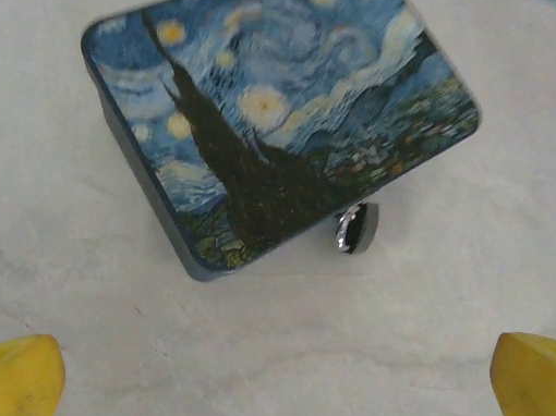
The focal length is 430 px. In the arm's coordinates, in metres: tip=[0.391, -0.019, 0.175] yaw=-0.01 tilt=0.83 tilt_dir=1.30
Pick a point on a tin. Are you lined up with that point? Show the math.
Tin: at (279, 97)
Going straight down, the gripper lands at: (197, 352)
Gap right in the picture ≈ 0.024 m
Gap up in the picture ≈ 0.114 m
Picture right, in the arm's axes = (cos(yaw), sin(yaw)) = (cos(-0.01), sin(-0.01)) = (1.000, -0.010)
Picture up, in the arm's axes = (-sin(yaw), cos(yaw)) = (0.010, 1.000)
Move = gap right × picture right + gap up × picture up = 0.024 × (1.000, -0.010) + 0.114 × (0.010, 1.000) = (0.025, 0.114) m
Goal = tip + move = (0.391, -0.019) + (0.025, 0.114) = (0.416, 0.095) m
Distance to move = √(0.025² + 0.114²) = 0.117 m
Lined up (within 0.02 m)? 0.117 ≥ 0.02, so no
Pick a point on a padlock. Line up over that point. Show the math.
Padlock: at (353, 227)
Going straight down, the gripper lands at: (197, 352)
Gap right in the picture ≈ 0.079 m
Gap up in the picture ≈ 0.066 m
Picture right, in the arm's axes = (cos(yaw), sin(yaw)) = (cos(-0.01), sin(-0.01)) = (1.000, -0.010)
Picture up, in the arm's axes = (-sin(yaw), cos(yaw)) = (0.010, 1.000)
Move = gap right × picture right + gap up × picture up = 0.079 × (1.000, -0.010) + 0.066 × (0.010, 1.000) = (0.080, 0.065) m
Goal = tip + move = (0.391, -0.019) + (0.080, 0.065) = (0.471, 0.046) m
Distance to move = √(0.080² + 0.065²) = 0.103 m
Already lined up (within 0.02 m)? 0.103 ≥ 0.02, so no
